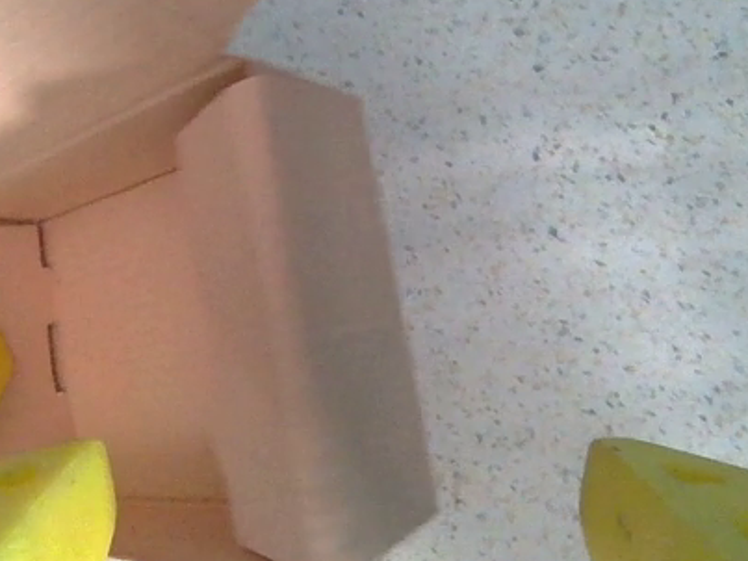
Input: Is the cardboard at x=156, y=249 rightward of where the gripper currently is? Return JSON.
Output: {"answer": false}
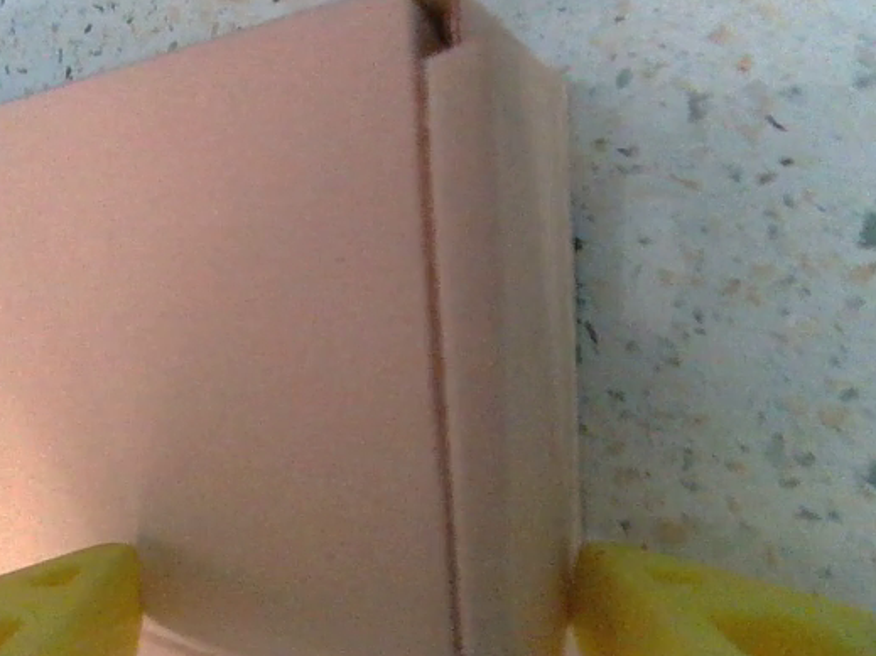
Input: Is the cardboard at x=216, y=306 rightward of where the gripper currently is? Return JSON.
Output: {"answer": false}
